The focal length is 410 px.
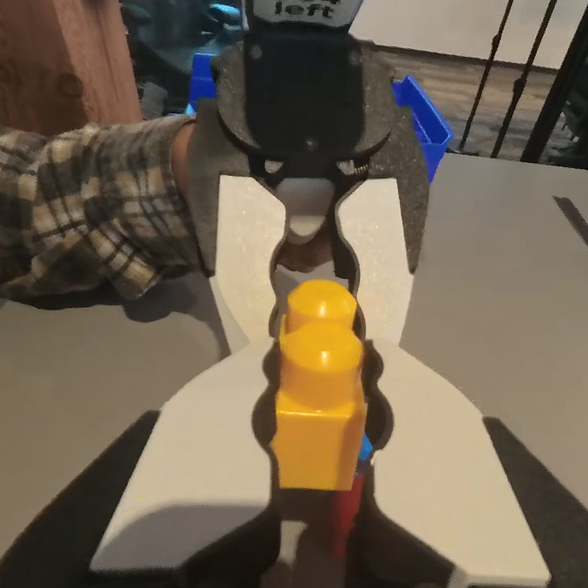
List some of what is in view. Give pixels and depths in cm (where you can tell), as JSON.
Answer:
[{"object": "red block", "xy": [343, 517], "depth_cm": 22.6}, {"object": "blue block", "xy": [365, 449]}]

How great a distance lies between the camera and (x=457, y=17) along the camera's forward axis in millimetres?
4477

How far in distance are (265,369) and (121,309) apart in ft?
0.964

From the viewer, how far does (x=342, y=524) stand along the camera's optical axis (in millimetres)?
224

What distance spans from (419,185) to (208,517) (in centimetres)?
15.8

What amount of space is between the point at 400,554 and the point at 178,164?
0.797 ft

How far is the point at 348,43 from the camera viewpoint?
19.1cm

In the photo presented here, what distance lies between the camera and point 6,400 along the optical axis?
0.290 meters

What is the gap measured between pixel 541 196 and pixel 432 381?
23.78 inches

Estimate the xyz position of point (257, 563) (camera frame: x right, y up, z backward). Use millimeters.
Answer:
(-6, -48, -65)

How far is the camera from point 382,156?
185mm

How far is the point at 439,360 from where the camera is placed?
336mm

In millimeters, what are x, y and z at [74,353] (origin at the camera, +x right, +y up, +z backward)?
(-166, -50, -327)

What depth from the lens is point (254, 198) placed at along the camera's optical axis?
17.6cm

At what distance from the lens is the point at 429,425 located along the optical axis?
8.5cm
